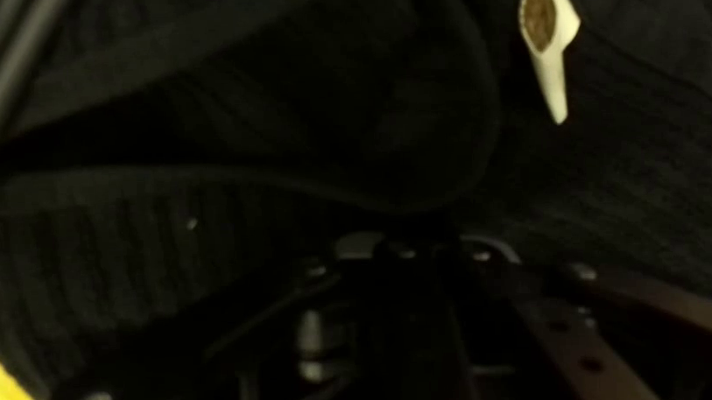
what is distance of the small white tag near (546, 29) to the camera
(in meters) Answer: 0.153 meters
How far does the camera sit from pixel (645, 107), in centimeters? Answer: 16.1 centimeters
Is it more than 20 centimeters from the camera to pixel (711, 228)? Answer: nope
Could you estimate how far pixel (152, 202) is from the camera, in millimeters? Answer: 131 millimeters
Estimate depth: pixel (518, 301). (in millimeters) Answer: 110 millimeters
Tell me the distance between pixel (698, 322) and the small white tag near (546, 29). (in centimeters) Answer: 7.3 centimeters
